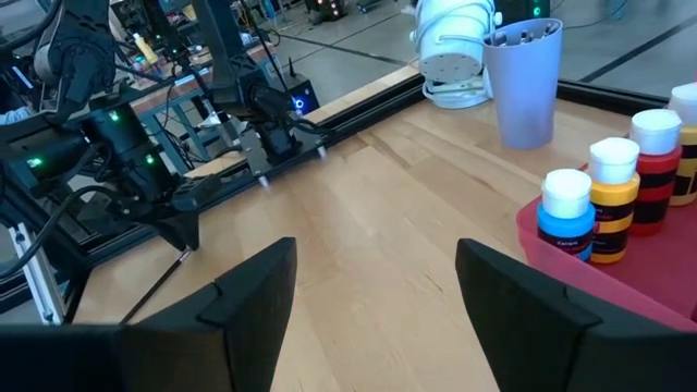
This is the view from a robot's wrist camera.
> How far sideways, vertically and forward or back is the bottle @ <657, 124> from the tool tip?
[A] right 20 cm / up 2 cm / forward 15 cm
[B] left 20 cm / up 2 cm / forward 15 cm
A
